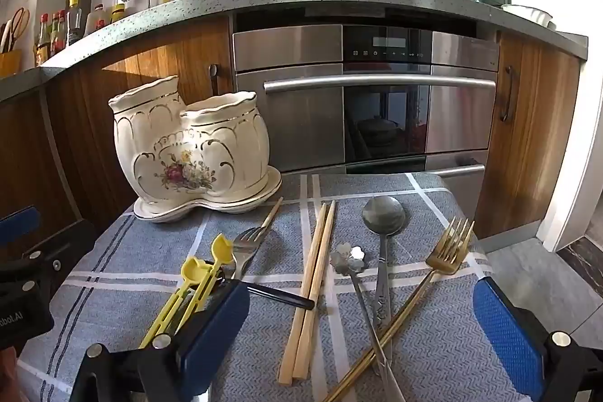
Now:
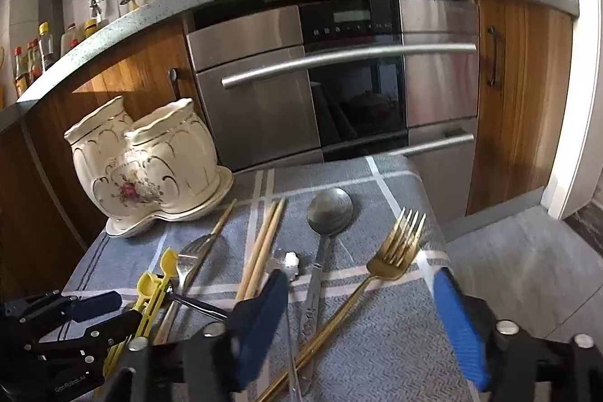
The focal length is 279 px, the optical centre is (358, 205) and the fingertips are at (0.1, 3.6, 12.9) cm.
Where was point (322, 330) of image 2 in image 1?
[398, 314]
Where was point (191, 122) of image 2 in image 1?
[254, 115]
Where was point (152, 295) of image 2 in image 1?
[200, 280]
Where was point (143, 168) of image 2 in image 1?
[199, 151]
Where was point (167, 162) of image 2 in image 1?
[229, 148]
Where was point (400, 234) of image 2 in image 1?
[452, 237]
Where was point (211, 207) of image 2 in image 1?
[260, 201]
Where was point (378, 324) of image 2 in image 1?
[444, 309]
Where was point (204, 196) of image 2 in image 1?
[254, 191]
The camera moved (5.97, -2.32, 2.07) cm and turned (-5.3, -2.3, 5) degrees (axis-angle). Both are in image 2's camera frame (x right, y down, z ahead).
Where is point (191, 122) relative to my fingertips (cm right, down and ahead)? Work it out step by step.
Match in image 1: (254, 115)
Lens distortion: too large to triangulate
Estimated depth ≈ 22.4 cm
Right of the camera ≈ -15.9 cm
Down from the camera ≈ -7.9 cm
From the fingertips = (right, down, depth) - fingertips = (-15.9, -7.9, 22.4) - (0.1, 3.6, 12.9) = (-16.0, -11.5, 9.5) cm
Is that point where the fingertips would close? no
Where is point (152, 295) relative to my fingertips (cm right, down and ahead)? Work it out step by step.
Match in image 1: (200, 280)
Lens distortion: too large to triangulate
Estimated depth ≈ 17.0 cm
Right of the camera ≈ -16.5 cm
Down from the camera ≈ 7.2 cm
From the fingertips = (right, down, depth) - fingertips = (-16.5, 7.2, 17.0) - (0.1, 3.6, 12.9) = (-16.6, 3.6, 4.1) cm
Is that point where the fingertips would close? no
